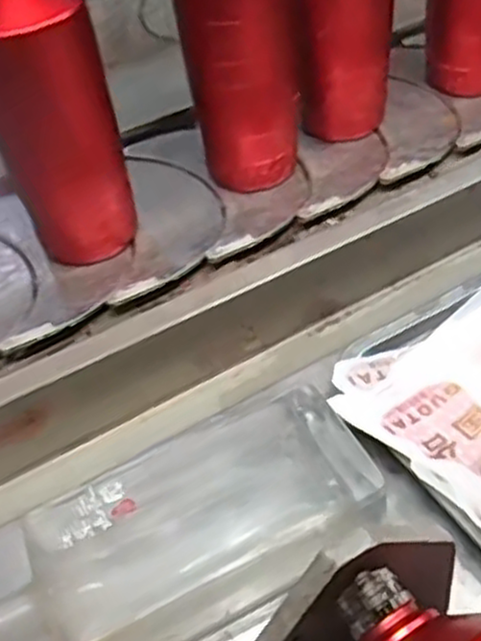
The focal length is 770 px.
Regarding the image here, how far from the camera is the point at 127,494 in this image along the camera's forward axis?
405 millimetres

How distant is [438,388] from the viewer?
47.6 centimetres

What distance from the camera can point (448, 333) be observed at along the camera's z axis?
507 millimetres

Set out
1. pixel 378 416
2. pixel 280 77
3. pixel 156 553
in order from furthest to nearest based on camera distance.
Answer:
1. pixel 280 77
2. pixel 378 416
3. pixel 156 553

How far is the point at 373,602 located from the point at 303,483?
5.26 inches

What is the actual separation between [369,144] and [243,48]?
0.508 feet

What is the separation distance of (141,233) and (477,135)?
11.24 inches

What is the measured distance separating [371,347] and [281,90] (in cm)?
21.1

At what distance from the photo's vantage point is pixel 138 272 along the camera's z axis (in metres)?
0.56

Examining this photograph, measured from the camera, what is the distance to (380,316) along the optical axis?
1.885ft

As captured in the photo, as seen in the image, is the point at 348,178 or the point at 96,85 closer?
the point at 96,85

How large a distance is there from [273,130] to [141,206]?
12.1 centimetres

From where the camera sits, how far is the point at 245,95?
1.861ft

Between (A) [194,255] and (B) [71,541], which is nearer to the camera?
(B) [71,541]

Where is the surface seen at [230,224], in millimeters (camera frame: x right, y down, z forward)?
(-7, -73, 582)

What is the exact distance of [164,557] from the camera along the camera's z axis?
1.242 feet

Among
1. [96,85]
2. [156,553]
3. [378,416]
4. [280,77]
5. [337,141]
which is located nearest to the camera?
[156,553]

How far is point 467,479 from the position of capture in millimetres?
419

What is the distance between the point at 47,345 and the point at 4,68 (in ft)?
0.58

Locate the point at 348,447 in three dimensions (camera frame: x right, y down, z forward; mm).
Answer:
(61, 71, 429)

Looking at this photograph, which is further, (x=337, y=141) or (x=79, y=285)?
(x=337, y=141)

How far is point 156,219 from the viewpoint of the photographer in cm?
60.7

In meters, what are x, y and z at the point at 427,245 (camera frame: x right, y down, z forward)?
(0.144, -0.058, 0.583)
